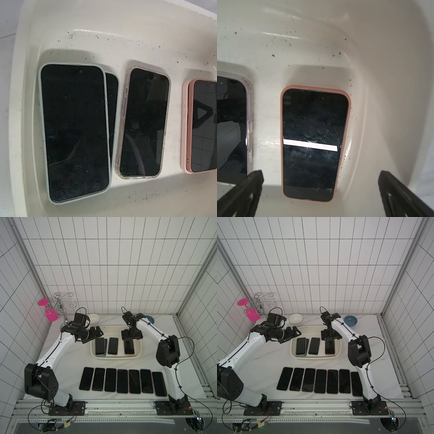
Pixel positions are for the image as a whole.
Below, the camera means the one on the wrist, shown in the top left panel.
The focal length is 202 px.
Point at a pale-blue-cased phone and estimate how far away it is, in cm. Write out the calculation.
Location: (76, 132)
Opposite edges: (72, 65), (78, 197)
Size in the image = √((78 − 72)² + (197 − 65)²) = 132 px
True size ≈ 14.6 cm
Distance from the camera = focal length × true size / size in the image = 202 × 14.6 / 132 = 22.3 cm
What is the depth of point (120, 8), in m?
0.233
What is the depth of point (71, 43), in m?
0.249
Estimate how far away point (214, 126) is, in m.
0.366
